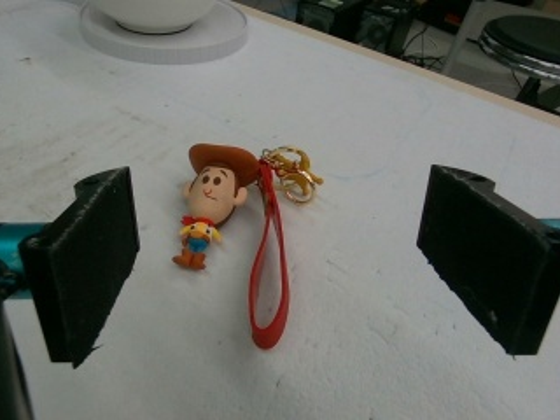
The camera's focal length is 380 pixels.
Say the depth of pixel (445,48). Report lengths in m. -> 2.165 m
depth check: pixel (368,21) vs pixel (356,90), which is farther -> pixel (368,21)
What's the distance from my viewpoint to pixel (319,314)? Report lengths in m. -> 0.177 m
